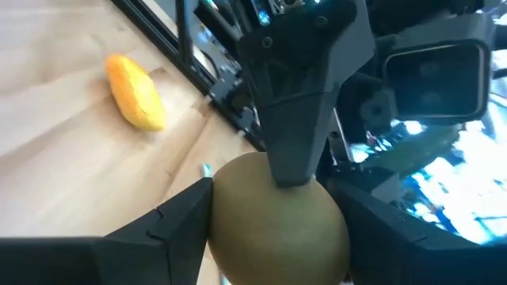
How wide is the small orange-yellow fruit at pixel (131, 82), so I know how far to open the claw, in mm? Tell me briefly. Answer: Looks like 55 mm.
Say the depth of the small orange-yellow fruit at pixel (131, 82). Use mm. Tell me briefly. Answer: Around 335 mm.
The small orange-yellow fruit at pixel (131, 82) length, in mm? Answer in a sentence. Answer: My estimate is 112 mm.
